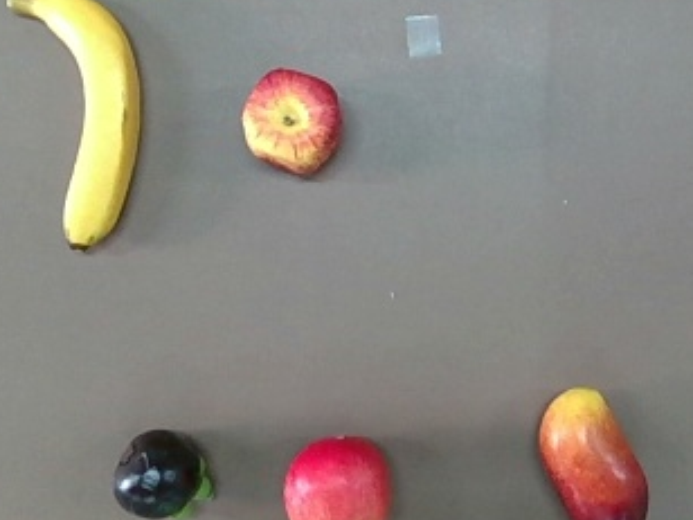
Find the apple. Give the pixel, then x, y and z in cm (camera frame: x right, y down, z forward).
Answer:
(293, 124), at (-3.4, -9.1, 59.6)

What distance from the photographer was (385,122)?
2.123 ft

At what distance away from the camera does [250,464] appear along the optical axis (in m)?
0.674

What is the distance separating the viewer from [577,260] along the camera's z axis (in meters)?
0.640

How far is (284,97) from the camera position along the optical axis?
1.954ft

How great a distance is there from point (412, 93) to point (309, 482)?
0.289 m

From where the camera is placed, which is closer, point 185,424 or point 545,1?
point 545,1

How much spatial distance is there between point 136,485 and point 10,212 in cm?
22.4

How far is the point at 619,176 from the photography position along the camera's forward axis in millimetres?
633

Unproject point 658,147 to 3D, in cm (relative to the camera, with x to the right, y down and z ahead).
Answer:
(23.2, -8.4, 62.9)

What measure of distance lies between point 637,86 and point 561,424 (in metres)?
0.254

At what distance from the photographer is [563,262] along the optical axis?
2.103ft

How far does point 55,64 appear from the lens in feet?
2.191

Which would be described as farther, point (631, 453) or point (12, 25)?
point (12, 25)

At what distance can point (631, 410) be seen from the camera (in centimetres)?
64.4

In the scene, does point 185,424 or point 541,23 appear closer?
point 541,23

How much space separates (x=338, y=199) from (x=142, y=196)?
0.478ft

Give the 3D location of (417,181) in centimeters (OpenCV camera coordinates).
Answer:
(5.4, -5.8, 64.8)
